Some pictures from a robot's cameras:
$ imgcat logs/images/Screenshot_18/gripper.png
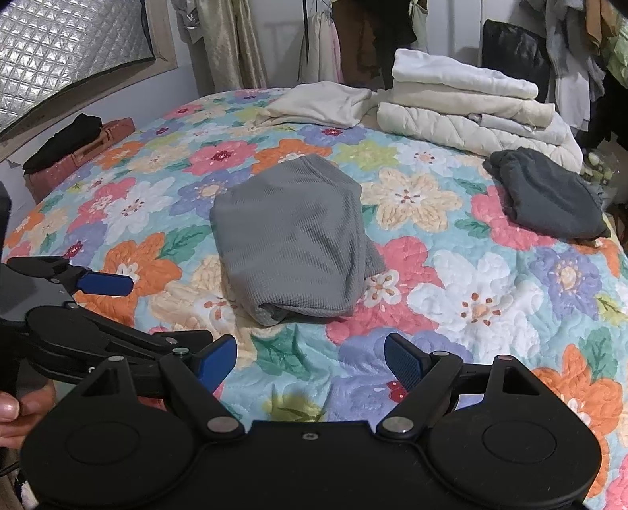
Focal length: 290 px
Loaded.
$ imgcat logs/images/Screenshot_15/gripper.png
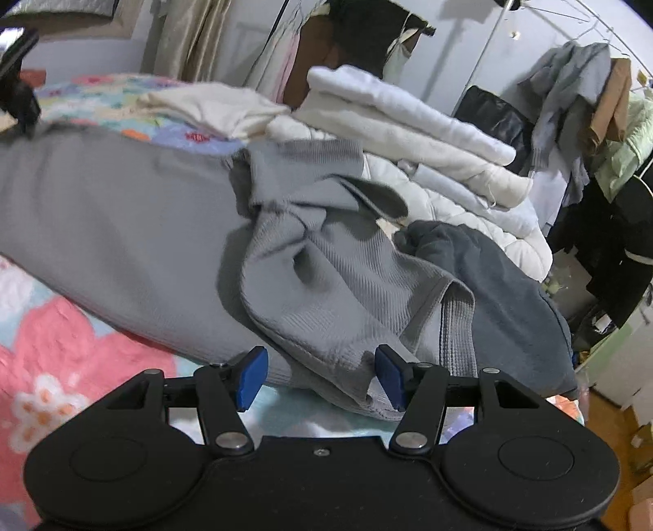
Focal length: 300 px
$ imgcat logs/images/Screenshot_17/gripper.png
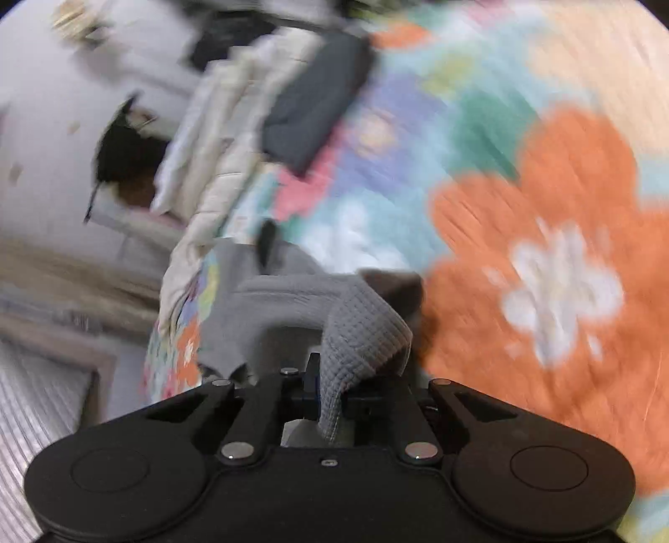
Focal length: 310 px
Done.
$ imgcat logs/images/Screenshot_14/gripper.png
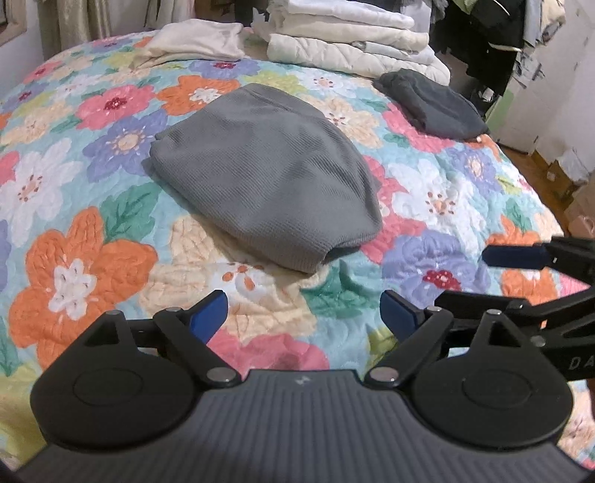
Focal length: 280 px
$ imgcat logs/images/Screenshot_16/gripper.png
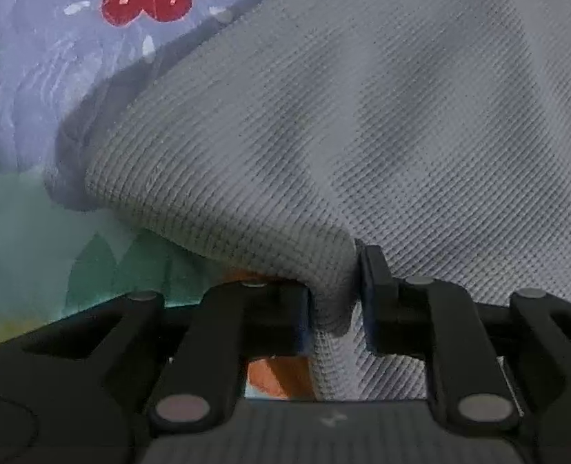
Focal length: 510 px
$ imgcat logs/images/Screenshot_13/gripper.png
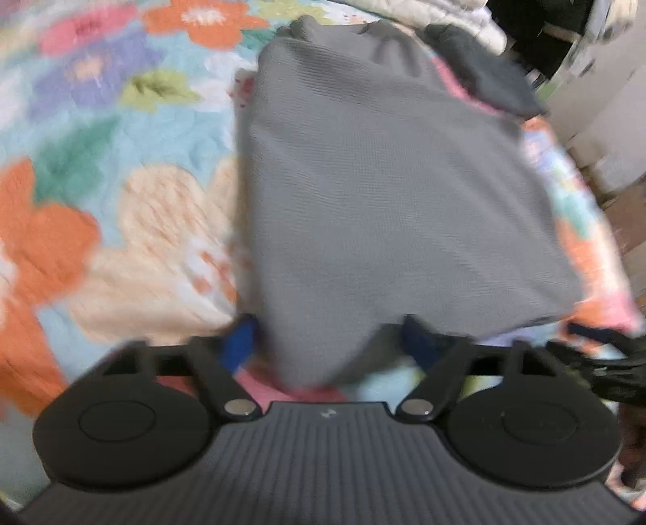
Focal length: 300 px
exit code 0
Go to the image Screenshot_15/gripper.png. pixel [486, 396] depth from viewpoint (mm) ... 70
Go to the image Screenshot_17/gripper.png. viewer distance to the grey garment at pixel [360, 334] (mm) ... 96
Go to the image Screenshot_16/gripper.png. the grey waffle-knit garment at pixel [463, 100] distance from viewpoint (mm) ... 169
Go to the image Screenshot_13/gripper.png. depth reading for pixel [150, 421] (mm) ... 49
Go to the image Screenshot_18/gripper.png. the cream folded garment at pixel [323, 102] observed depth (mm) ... 710
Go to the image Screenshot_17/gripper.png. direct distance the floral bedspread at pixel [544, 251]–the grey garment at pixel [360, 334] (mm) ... 85
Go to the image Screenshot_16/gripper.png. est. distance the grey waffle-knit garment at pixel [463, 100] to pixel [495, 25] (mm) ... 41
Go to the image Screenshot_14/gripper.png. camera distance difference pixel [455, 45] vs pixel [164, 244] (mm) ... 907
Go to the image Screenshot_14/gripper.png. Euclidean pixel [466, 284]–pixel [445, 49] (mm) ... 1605
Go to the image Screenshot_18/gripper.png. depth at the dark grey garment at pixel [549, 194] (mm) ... 394
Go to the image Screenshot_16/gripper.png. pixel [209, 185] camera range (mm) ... 130
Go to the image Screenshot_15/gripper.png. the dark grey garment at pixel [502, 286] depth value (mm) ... 312
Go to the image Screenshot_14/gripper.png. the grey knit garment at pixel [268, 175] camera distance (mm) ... 264
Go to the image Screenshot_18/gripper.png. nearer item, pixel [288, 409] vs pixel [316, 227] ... pixel [288, 409]
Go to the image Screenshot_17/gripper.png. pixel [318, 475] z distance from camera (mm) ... 51
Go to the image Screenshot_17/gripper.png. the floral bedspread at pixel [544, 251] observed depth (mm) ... 106
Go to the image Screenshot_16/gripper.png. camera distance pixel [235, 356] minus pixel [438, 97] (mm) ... -91
